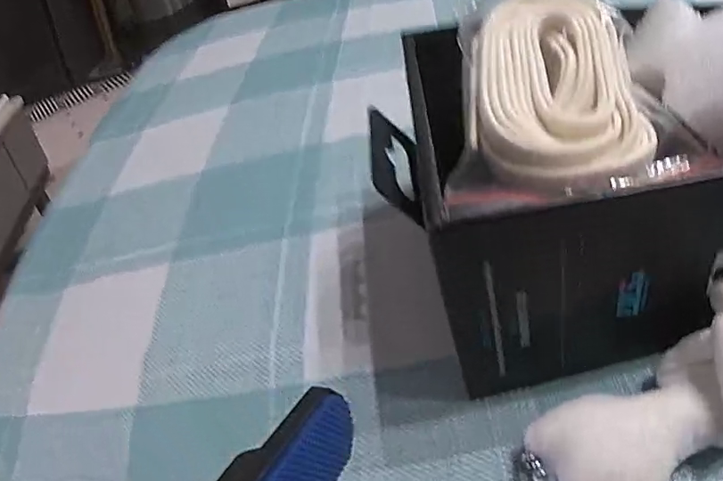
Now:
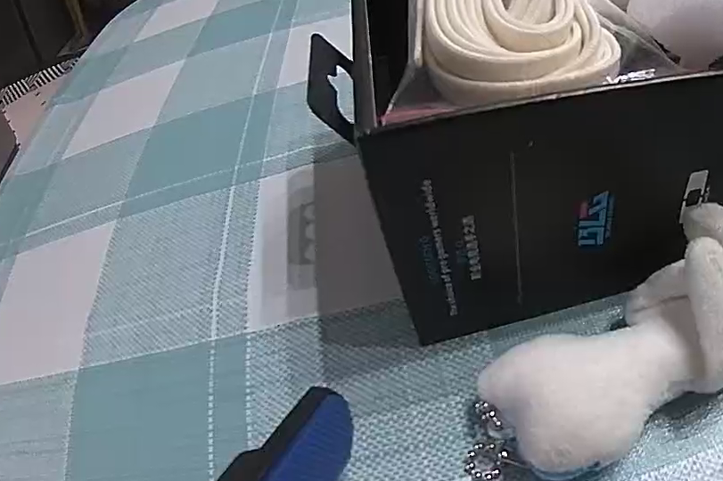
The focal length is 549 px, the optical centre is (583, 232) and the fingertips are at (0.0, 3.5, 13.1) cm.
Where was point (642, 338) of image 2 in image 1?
[670, 398]
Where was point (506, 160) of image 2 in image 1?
[557, 246]
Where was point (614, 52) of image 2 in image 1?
[651, 139]
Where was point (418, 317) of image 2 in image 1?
[468, 374]
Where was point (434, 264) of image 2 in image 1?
[489, 333]
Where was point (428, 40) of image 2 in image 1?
[482, 126]
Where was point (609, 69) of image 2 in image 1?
[646, 156]
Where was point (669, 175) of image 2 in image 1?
[697, 253]
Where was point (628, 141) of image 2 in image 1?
[663, 228]
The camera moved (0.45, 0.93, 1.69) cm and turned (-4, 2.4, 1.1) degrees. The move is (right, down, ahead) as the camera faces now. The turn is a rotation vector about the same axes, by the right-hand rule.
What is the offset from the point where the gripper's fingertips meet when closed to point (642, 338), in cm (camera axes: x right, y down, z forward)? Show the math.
Same point in image 1: (670, 398)
Lens distortion: too large to triangulate
Depth ~ 13.0 cm
Right of the camera = (x - centre x) * depth / focal length = (642 - 583) * 13.0 / 549 = 1.4 cm
Down from the camera = (y - centre y) * depth / focal length = (338 - 232) * 13.0 / 549 = 2.5 cm
From the fingertips = (right, down, depth) - fingertips = (1.4, 2.5, 13.0) - (0.0, 3.5, 13.1) = (1.4, -1.0, -0.1) cm
Between the fingers? yes
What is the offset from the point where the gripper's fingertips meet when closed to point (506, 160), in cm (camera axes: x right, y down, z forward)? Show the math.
Same point in image 1: (557, 246)
Lens distortion: small
Without the rotation = (557, 246) rotated by (4, -2.4, -1.1) degrees = (534, 208)
Parallax in y = 208 - 160 = 48 px
Pixels from centre = 208 - 232 = -24 px
Depth = (focal length * move down - pixels from centre * move ahead) / parallax = (549 * 0.93 - (-24) * 1.69) / 48 = (510.57 - (-40.56)) / 48 = 551.13 / 48 = 11.5 cm
Right of the camera = (x - centre x) * depth / focal length = (506 - 583) * 11.5 / 549 = -1.6 cm
Down from the camera = (y - centre y) * depth / focal length = (160 - 232) * 11.5 / 549 = -1.5 cm
From the fingertips = (right, down, depth) - fingertips = (-1.6, -1.5, 11.5) - (0.0, 3.5, 13.1) = (-1.6, -5.0, -1.6) cm
Between the fingers? no
